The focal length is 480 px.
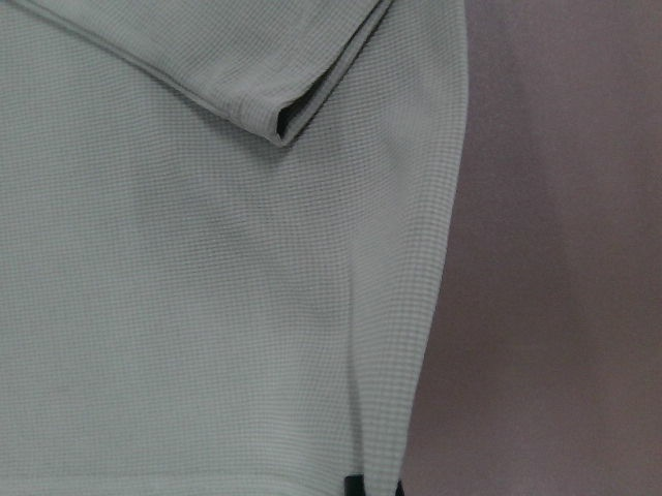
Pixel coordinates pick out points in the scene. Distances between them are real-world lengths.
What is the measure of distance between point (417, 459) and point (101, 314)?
148 mm

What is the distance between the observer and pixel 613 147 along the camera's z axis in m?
0.193

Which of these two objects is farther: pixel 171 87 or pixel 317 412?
pixel 171 87

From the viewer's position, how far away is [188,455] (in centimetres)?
19.8

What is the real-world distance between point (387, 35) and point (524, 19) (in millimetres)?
57

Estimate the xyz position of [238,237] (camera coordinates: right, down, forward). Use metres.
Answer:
(-0.039, -0.004, 0.201)

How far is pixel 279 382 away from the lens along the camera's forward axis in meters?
0.196

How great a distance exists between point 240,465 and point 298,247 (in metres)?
0.091

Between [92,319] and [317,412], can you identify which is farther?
[92,319]

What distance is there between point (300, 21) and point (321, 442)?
0.169 m

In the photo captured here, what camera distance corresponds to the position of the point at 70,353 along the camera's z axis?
0.209 meters

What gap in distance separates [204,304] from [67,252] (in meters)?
0.066

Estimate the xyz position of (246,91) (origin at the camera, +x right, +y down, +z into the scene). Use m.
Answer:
(-0.036, -0.065, 0.201)

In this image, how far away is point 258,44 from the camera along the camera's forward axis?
0.664 ft

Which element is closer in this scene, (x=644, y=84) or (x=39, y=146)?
(x=644, y=84)

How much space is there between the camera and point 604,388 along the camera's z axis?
19.3 centimetres

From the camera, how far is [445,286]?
199 millimetres

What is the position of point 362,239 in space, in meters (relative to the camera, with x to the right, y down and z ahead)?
(0.012, -0.003, 0.191)

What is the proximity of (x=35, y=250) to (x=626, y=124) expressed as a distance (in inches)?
10.10

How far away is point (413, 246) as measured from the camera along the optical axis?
0.531ft

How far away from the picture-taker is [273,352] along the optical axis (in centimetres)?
19.9
